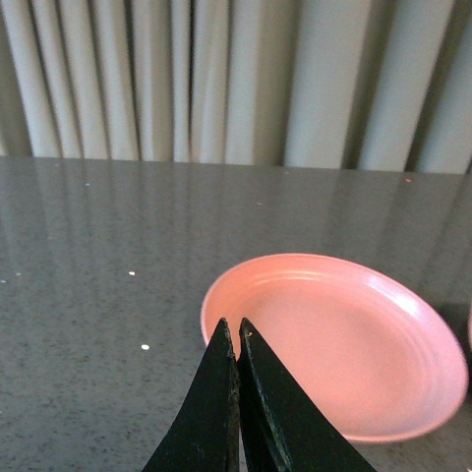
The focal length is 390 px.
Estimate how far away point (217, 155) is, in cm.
68.0
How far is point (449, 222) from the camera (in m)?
0.53
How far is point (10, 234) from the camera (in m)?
0.48
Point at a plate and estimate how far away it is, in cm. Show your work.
Pixel: (373, 354)
Edges: (235, 266), (453, 415)
Size in the image = √((453 - 235)² + (415 - 266)²) = 264 px
True size ≈ 19.5 cm
Depth = focal length · true size / size in the image = 390 · 19.5 / 264 = 28.8 cm
